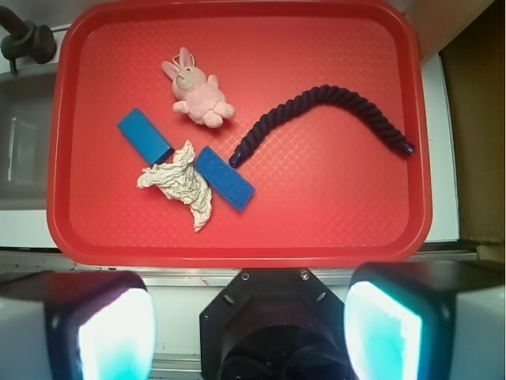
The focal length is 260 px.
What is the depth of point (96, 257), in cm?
28.3
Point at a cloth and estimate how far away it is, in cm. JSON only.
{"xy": [182, 182], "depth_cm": 26.3}
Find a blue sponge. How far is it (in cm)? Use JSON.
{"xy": [225, 176], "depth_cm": 27.8}
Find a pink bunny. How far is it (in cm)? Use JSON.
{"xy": [198, 90], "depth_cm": 27.2}
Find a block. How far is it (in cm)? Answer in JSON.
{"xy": [145, 136], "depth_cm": 28.7}
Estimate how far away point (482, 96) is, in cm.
25.3
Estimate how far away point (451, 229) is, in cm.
29.3
